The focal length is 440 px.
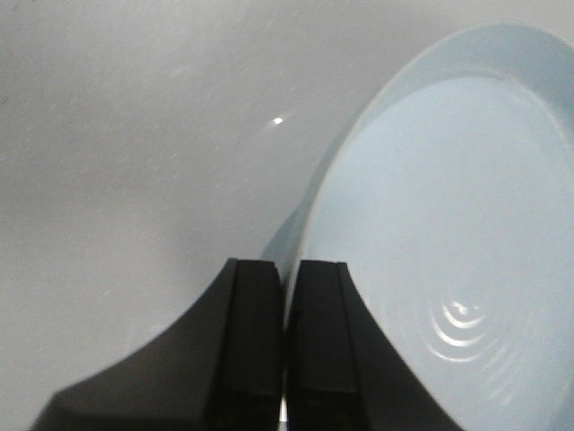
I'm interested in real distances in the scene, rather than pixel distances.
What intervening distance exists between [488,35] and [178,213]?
13.1 cm

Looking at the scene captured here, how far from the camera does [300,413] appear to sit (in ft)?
0.238

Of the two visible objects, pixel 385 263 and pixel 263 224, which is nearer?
pixel 385 263

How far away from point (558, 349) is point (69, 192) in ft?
0.690

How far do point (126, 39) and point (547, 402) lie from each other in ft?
0.740

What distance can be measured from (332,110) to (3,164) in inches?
5.03

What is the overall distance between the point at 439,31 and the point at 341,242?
118mm

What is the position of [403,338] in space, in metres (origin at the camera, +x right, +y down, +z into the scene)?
(0.043, 0.053, 0.163)

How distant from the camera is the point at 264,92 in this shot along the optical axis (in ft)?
0.600

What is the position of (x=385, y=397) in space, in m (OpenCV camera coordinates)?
(0.015, 0.032, 0.069)

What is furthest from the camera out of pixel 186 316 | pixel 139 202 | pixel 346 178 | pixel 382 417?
pixel 139 202

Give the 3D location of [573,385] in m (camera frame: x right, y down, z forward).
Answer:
(0.125, 0.083, 0.193)

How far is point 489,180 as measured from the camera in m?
0.171

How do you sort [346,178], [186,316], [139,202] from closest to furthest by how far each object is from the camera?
[186,316]
[346,178]
[139,202]

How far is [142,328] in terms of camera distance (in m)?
0.173

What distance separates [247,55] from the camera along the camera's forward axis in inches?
7.09

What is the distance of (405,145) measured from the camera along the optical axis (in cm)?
15.6

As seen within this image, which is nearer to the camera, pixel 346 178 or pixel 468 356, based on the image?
pixel 346 178

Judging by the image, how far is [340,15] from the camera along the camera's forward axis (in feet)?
0.626

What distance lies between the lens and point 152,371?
6.9 cm

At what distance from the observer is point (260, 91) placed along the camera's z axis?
183 millimetres

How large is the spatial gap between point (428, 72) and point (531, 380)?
13.5 centimetres

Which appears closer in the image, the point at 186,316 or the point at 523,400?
the point at 186,316
